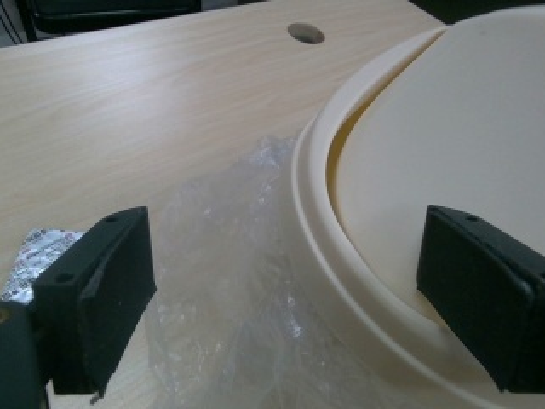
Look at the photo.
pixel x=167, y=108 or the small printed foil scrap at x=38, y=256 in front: The small printed foil scrap at x=38, y=256
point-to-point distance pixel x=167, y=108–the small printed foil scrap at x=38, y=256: 0.175 m
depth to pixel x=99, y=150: 0.294 m
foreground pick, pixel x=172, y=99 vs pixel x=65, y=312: Pixel x=65, y=312
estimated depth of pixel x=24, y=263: 0.225 m
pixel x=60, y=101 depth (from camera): 0.317 m
